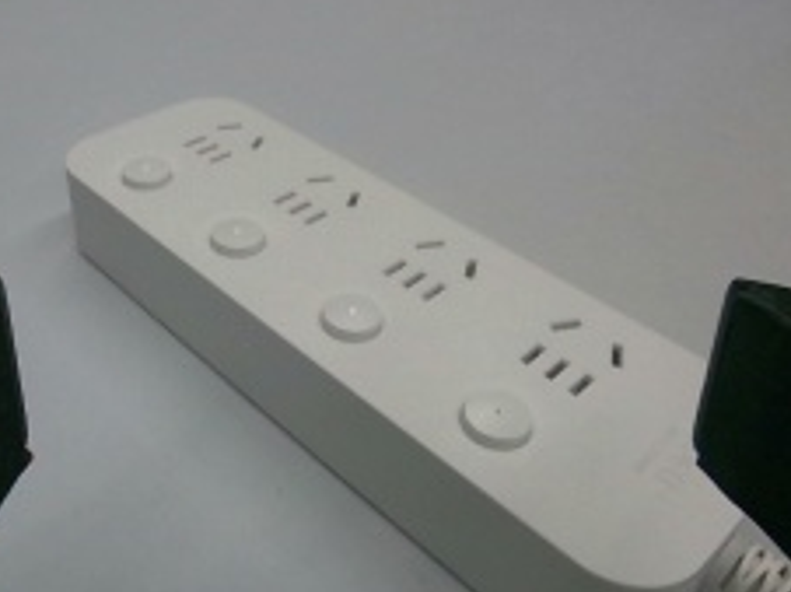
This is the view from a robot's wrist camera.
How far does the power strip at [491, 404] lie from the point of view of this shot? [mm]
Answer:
159 mm
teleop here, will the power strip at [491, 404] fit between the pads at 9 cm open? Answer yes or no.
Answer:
yes
